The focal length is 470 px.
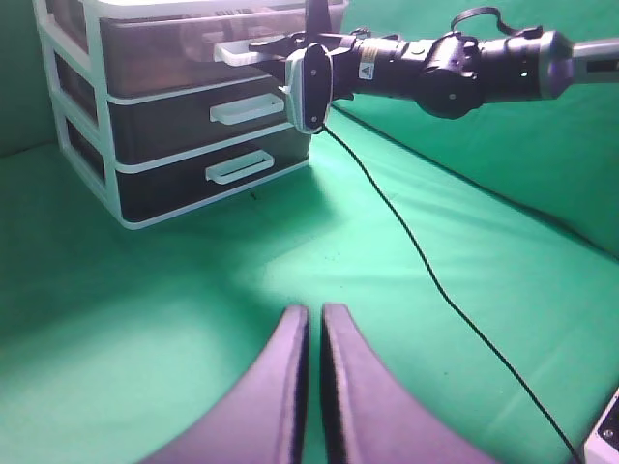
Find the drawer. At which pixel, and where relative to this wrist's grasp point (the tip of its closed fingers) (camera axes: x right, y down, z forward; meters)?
(164, 57), offset (-0.163, -0.209, 0.413)

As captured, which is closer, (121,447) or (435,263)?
(121,447)

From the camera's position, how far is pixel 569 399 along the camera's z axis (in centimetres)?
55.0

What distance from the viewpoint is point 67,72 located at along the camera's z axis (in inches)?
25.00

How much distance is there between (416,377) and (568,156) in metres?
0.43

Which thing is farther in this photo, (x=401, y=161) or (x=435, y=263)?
(x=401, y=161)

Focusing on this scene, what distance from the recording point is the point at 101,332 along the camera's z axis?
518 millimetres

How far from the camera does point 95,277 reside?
572 mm

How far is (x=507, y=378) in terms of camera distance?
1.832ft

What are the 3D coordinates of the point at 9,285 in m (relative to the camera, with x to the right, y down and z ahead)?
(-0.340, 0.079, 0.543)

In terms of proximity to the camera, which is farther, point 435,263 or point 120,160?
point 435,263

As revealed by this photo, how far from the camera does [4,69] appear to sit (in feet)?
2.14

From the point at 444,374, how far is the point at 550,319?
7.85 inches

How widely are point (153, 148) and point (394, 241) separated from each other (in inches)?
14.39

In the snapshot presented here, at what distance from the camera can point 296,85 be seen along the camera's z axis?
424 millimetres

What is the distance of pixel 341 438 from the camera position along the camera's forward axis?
2.68 inches

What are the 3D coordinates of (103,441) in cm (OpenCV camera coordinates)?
(-18.7, 20.4, 43.4)

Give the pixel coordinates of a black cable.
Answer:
(420, 251)

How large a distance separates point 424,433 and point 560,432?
55.4 cm
